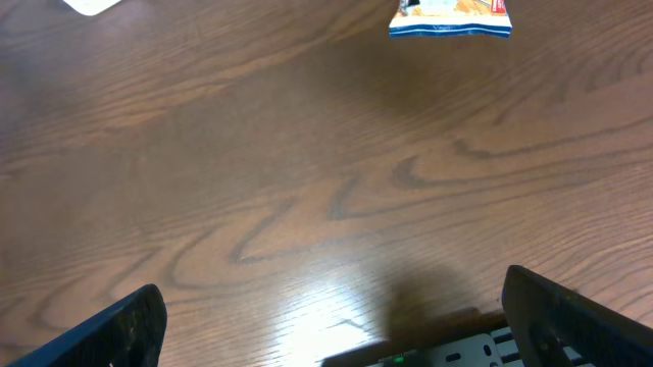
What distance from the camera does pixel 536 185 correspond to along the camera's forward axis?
0.373 meters

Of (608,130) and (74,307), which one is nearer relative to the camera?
(608,130)

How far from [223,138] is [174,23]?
193mm

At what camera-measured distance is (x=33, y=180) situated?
0.484 m

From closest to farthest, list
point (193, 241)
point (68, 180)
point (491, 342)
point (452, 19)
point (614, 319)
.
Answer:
point (614, 319) < point (491, 342) < point (452, 19) < point (193, 241) < point (68, 180)

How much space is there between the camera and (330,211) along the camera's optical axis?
0.408 metres

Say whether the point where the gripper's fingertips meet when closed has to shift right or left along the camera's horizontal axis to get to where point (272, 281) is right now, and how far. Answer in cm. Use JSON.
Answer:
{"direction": "left", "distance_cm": 6.2}

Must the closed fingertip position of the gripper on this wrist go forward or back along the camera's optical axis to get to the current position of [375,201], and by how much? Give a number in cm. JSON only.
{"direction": "forward", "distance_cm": 30.5}

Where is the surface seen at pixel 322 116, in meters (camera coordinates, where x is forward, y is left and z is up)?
(0.425, 0.001, 0.084)

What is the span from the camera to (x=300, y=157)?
1.389 ft

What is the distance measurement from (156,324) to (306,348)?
0.343 m

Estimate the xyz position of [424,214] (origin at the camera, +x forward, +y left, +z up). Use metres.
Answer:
(0.389, -0.119, -0.038)

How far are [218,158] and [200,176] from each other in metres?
0.035

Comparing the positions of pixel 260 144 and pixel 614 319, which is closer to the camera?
pixel 614 319

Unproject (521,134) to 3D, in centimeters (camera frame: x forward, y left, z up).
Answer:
(38.2, -23.1, 5.6)

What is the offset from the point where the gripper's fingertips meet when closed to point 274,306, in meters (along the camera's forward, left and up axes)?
(0.310, 0.059, -0.118)

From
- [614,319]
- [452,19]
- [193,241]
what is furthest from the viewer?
[193,241]

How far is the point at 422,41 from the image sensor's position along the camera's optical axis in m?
0.415

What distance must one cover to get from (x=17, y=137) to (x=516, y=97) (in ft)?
2.301

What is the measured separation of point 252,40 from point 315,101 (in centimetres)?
12.9

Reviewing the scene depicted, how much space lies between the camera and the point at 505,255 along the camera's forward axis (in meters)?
0.369

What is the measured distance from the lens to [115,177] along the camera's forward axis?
1.518ft

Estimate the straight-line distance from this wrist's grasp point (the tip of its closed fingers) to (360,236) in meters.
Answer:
0.308

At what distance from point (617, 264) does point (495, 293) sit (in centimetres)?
12.9

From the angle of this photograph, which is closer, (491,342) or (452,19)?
(491,342)

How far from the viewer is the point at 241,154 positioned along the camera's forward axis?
0.437 m

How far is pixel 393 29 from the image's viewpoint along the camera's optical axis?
0.397 meters
